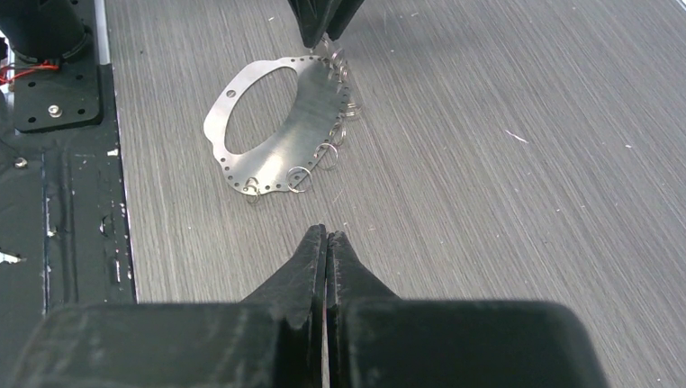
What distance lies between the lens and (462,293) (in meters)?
0.33

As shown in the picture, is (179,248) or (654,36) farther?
(654,36)

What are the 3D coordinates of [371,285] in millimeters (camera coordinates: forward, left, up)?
(91, -7, -21)

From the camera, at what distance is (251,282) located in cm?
30.8

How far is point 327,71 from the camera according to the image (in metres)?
0.40

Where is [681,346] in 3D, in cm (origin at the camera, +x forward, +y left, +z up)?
(32.9, -28.4, -12.7)

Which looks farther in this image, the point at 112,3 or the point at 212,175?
the point at 112,3

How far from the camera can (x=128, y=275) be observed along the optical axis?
11.72 inches

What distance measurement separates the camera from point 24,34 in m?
0.32

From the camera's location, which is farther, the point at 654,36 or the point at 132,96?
the point at 654,36

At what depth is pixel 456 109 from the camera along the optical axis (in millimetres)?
404

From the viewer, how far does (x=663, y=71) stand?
466 millimetres

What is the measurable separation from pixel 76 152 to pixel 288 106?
19.2 cm

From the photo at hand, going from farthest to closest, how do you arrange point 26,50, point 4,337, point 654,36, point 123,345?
point 654,36 → point 26,50 → point 4,337 → point 123,345

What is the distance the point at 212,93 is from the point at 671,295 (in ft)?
1.51

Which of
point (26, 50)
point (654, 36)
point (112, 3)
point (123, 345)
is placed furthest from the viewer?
point (654, 36)

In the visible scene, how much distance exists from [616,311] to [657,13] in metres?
0.42

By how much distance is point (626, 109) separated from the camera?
0.43 m

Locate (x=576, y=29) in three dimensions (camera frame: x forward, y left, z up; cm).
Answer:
(47.9, -28.8, 20.3)

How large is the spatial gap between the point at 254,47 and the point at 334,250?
0.35 meters

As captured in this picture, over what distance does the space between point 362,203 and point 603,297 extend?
0.22m

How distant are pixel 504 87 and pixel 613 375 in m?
0.29

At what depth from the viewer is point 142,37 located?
0.40 m
